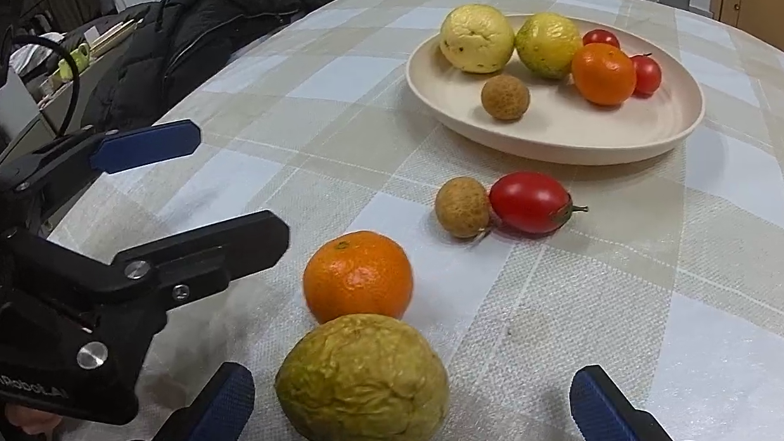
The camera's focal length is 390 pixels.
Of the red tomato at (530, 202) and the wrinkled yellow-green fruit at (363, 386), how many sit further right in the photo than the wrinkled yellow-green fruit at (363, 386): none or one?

one

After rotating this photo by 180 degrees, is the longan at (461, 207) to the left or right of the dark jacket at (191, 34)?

left

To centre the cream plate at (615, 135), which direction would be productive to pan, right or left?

right

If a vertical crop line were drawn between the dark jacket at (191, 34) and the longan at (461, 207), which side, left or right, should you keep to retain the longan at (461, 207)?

right

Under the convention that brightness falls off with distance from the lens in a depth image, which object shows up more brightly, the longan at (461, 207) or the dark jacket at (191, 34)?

the longan

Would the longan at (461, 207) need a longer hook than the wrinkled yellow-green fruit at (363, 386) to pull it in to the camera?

yes

